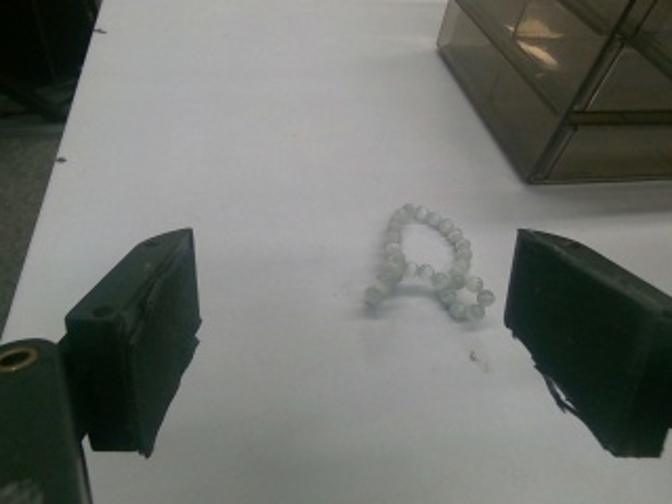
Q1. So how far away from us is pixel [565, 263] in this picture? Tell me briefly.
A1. Around 8.6 cm.

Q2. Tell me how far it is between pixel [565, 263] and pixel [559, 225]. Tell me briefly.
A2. Just about 13.1 cm.

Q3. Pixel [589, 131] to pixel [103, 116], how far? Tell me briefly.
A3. About 22.4 cm apart.

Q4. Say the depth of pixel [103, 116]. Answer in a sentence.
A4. Pixel [103, 116] sits about 22.0 cm away.

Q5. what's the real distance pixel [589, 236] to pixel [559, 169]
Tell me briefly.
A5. About 3.3 cm.

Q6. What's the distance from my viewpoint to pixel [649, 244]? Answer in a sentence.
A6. It's roughly 20.3 cm from the lens.

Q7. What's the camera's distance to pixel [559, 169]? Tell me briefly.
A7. 21.2 cm, roughly.

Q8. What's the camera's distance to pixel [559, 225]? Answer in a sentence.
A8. I'd estimate 20.4 cm.

